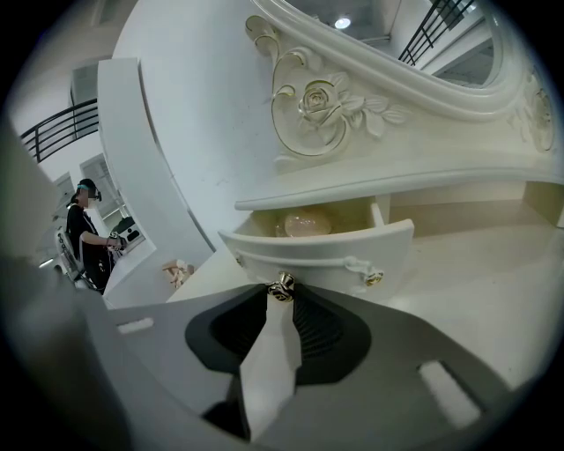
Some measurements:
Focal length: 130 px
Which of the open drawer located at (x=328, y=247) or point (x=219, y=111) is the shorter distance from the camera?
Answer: The open drawer located at (x=328, y=247) is nearer the lens.
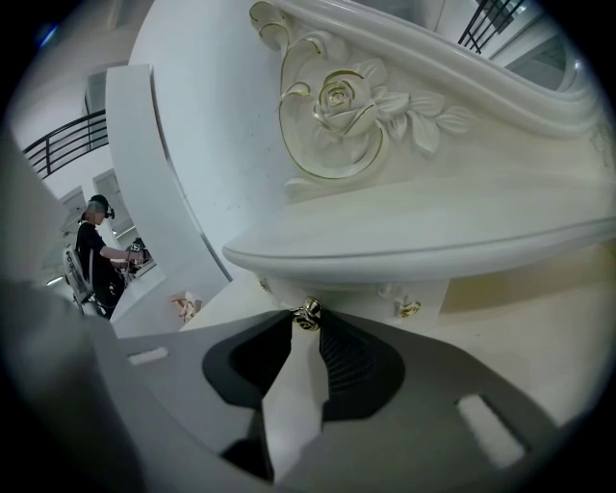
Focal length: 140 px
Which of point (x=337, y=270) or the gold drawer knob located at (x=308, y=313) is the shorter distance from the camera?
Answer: Point (x=337, y=270) is nearer the lens.
